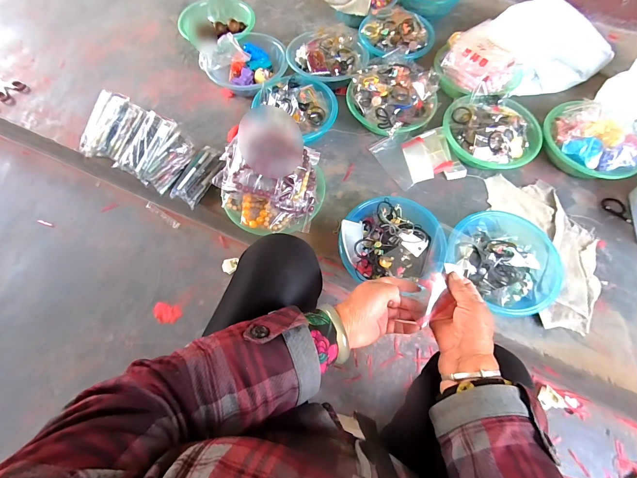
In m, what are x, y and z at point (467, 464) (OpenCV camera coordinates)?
(0.147, 0.223, 0.295)

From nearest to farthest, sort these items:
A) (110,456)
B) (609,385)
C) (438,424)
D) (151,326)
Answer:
1. (110,456)
2. (438,424)
3. (609,385)
4. (151,326)

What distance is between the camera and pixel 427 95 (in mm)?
763

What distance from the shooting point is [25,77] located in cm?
93.7

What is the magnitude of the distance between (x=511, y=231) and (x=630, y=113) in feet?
1.767

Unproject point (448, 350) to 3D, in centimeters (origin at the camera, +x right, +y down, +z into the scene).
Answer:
(16.3, 14.0, 37.4)

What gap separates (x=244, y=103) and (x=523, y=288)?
0.862 meters

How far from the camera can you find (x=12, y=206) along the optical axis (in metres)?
0.978

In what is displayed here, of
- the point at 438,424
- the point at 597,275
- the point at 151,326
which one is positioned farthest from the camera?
the point at 151,326

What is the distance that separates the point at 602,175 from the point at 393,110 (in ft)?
1.739

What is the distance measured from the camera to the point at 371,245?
662mm

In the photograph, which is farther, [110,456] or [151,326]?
[151,326]

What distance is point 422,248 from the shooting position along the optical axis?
64.0cm

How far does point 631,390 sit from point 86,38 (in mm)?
1735

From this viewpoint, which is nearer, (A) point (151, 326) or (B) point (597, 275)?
(B) point (597, 275)

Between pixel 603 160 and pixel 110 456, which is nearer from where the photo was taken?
pixel 110 456

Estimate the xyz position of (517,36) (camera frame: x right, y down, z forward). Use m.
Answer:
(0.594, -0.607, 0.892)

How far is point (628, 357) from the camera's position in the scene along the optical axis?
0.610m

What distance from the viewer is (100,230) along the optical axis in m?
0.979

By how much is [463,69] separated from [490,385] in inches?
31.46

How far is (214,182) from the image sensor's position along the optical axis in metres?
0.686

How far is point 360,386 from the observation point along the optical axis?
0.772 meters

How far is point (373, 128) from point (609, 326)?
2.266 ft
